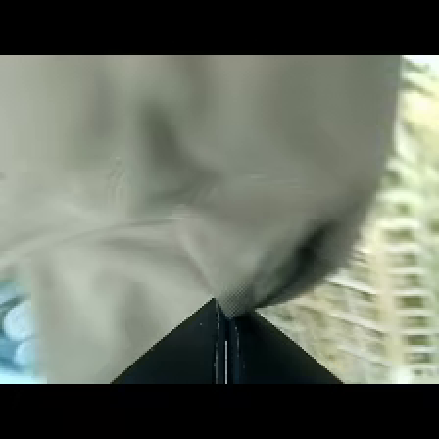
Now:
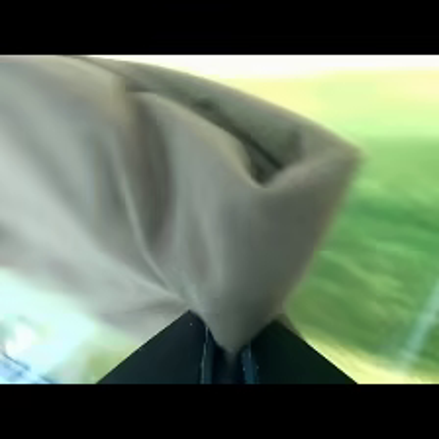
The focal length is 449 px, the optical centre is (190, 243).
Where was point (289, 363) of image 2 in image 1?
on the gripper
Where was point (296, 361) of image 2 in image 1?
on the gripper
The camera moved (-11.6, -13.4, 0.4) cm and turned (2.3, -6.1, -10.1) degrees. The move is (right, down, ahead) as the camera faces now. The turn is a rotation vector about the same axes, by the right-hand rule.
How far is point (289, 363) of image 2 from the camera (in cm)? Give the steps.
Same point in image 1: it moves with the camera, so can't triangulate
Estimated depth ≈ 10.9 cm
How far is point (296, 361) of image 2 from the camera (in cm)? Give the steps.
Same point in image 1: it moves with the camera, so can't triangulate
Estimated depth ≈ 11.1 cm
